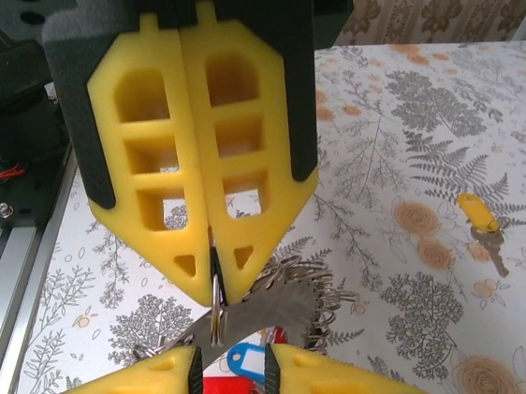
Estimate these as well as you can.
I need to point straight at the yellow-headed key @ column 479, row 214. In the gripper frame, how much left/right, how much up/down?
22.7 centimetres to the right, then 6.0 centimetres down

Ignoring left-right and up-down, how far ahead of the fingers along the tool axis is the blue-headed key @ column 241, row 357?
~11.3 centimetres

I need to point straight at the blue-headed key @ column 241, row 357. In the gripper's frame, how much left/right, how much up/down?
0.8 centimetres to the right, then 11.3 centimetres down

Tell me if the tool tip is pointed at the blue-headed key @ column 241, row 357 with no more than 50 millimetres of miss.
no

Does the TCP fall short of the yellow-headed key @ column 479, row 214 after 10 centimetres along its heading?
yes

